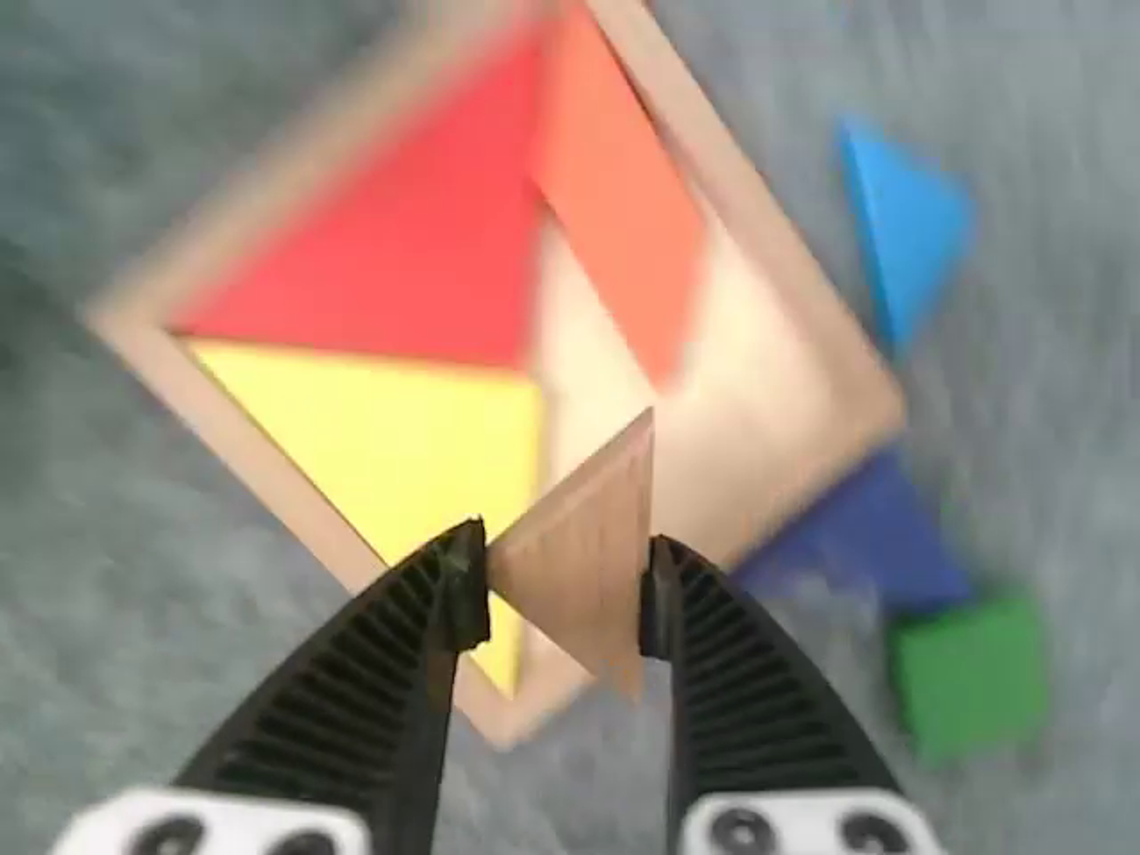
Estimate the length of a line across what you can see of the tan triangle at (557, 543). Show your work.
Physical span ≈ 2.4 cm
Edge pixels: (494, 539), (647, 551)
Apparent span = sqrt((647 - 494)^2 + (551 - 539)^2) = 153 px
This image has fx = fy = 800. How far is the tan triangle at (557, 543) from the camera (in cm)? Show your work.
Distance = focal length * physical span / apparent span = 800 * 2.4 / 153 = 12.5 cm
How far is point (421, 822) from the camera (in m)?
0.089
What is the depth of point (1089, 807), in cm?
21.8
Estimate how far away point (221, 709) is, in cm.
17.8
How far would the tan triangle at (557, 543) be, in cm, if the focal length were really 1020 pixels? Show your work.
Distance = focal length * physical span / apparent span = 1020 * 2.4 / 153 = 16.0 cm
